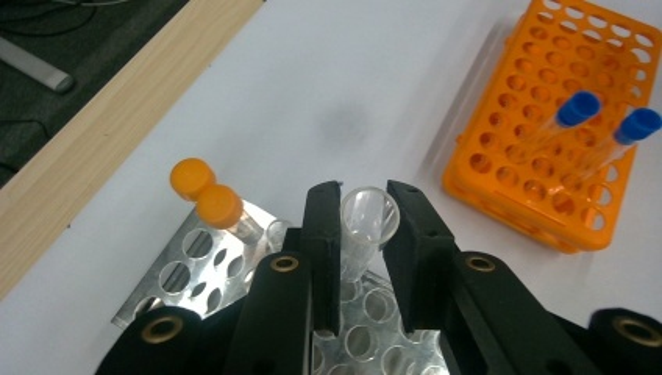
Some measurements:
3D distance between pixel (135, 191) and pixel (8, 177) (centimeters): 107
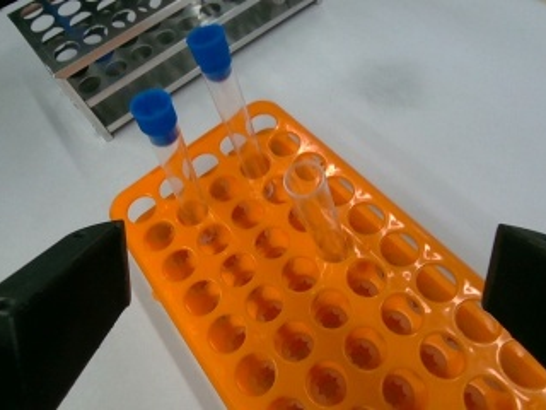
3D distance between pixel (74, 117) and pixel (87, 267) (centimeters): 31
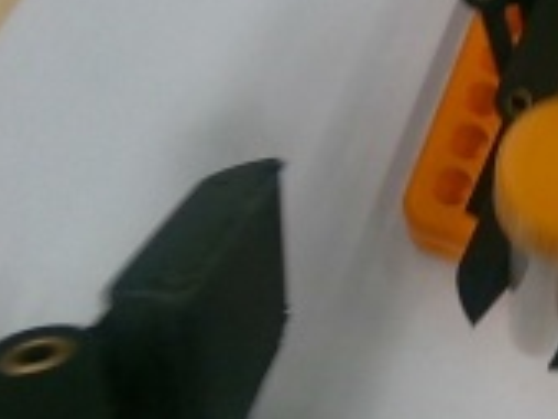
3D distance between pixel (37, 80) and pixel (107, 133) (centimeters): 6
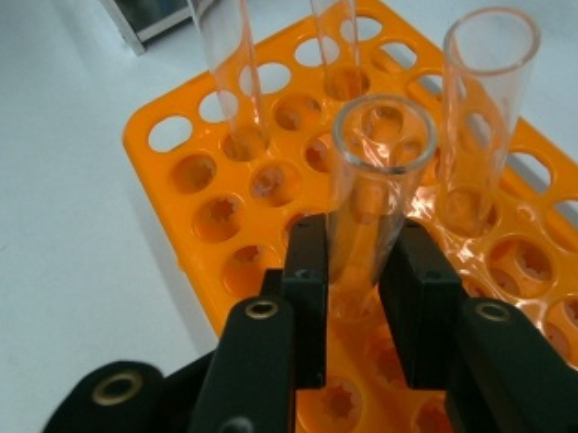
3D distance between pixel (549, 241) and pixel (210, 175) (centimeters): 12
